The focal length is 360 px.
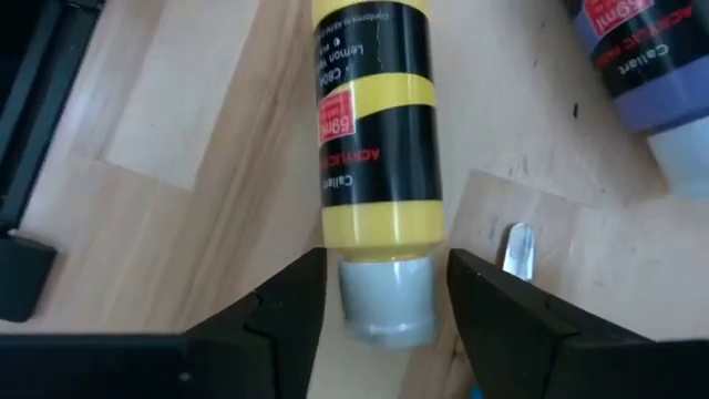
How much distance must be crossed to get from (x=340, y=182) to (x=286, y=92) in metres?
0.048

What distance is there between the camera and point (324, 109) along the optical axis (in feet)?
0.321

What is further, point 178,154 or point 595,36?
point 178,154

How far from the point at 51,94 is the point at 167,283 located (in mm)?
79

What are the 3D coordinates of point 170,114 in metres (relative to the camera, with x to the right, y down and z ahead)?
(-0.064, -0.030, 0.124)

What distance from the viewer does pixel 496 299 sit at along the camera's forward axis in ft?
0.250

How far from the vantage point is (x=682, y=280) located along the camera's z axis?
11.3cm

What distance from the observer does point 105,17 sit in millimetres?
128

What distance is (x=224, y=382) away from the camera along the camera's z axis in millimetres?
42

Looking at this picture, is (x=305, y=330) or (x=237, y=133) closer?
(x=305, y=330)

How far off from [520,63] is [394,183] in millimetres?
68

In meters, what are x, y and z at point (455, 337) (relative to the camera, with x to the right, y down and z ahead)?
(0.033, 0.044, 0.115)

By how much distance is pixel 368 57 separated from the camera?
0.091 meters

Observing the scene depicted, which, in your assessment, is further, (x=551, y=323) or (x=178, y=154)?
(x=178, y=154)

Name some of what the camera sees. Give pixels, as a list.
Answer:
- black label band [372,122]

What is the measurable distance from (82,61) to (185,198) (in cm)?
6.3

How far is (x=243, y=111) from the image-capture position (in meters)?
0.123

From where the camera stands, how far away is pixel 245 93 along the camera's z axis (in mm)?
123
